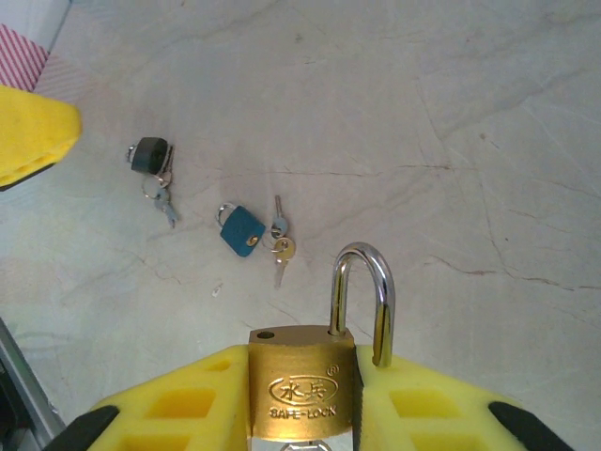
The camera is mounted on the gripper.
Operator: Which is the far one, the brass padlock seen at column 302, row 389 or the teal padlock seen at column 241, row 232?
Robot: That would be the teal padlock.
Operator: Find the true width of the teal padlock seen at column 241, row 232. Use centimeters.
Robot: About 2.5 centimeters across.
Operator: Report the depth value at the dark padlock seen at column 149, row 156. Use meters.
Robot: Maybe 0.307 meters.
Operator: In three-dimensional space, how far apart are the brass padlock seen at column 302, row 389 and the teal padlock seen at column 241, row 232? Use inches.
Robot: Somewhere around 6.2 inches.
